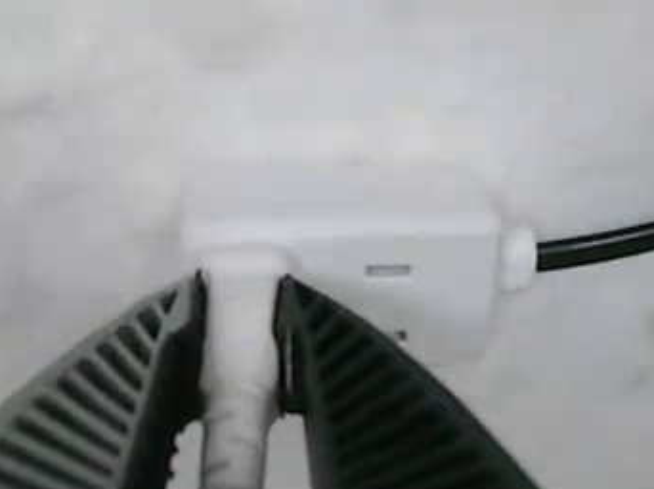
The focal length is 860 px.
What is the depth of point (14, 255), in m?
0.15
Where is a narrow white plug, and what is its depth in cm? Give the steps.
Pixel: (239, 381)
Endpoints: (202, 389), (277, 389)
Apparent size = 277 - 202 = 75 px
True size ≈ 1.0 cm
Depth = focal length · true size / apparent size = 860 · 1.0 / 75 = 11.5 cm
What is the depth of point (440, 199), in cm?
14.8
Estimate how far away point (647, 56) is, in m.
0.14
